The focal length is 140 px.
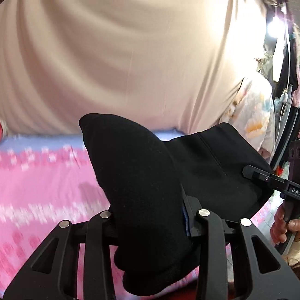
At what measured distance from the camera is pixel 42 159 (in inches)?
16.74

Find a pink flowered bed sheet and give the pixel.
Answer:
(28, 189)

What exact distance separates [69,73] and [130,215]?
487 mm

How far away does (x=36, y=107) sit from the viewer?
1.341 ft

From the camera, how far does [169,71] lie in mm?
498

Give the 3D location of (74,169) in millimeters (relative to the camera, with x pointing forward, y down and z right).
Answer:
(439, 67, -259)

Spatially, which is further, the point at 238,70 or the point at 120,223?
the point at 238,70

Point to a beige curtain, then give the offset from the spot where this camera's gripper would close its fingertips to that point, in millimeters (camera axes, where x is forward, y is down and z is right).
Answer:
(120,64), offset (282, -325, -104)

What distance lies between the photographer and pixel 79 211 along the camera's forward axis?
1.036ft

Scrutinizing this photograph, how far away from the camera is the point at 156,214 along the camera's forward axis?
0.232ft

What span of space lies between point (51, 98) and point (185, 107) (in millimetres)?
606

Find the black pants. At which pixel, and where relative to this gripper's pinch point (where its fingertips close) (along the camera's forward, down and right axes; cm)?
(145, 184), offset (-4.6, -1.5, -0.6)

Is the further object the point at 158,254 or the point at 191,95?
the point at 191,95

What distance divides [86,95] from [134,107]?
0.658ft

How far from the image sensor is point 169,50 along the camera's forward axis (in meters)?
0.433

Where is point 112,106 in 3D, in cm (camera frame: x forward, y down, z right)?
(50.9, -16.4, -14.4)

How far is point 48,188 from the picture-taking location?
0.337 m

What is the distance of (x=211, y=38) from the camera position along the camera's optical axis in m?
0.433

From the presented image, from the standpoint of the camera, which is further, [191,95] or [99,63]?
[191,95]
